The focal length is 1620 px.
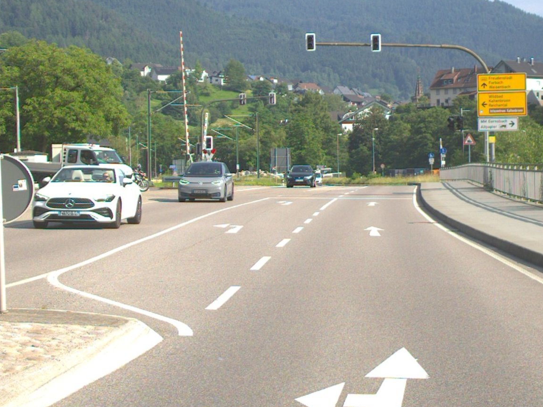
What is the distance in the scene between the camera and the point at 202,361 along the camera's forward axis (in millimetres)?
12190

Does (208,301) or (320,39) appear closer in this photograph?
(208,301)

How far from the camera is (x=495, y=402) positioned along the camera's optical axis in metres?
10.3

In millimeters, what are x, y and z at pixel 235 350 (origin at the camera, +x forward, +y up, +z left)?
(12870, -1163, 288)

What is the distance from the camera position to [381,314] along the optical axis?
629 inches

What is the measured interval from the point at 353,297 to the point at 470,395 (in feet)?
23.1

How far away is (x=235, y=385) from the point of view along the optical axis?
1091cm

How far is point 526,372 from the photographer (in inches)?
460

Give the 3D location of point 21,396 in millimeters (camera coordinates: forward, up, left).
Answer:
(9516, -1126, 1462)

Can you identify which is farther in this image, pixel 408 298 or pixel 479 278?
pixel 479 278

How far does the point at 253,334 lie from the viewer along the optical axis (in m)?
14.1

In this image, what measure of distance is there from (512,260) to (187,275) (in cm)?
646

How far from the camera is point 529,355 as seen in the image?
12.7m

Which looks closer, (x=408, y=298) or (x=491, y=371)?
(x=491, y=371)

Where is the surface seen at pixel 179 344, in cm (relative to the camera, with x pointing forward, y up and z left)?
(1316, -114, 75)

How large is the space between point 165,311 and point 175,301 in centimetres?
116

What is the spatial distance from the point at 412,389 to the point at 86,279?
9.51 metres

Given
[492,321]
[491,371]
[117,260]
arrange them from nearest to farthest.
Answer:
[491,371]
[492,321]
[117,260]

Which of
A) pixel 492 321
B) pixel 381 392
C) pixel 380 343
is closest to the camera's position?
pixel 381 392

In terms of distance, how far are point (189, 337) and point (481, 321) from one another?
3.19 meters

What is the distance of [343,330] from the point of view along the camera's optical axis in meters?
14.6

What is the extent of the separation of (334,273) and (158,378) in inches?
413

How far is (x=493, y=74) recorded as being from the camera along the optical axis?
238 ft
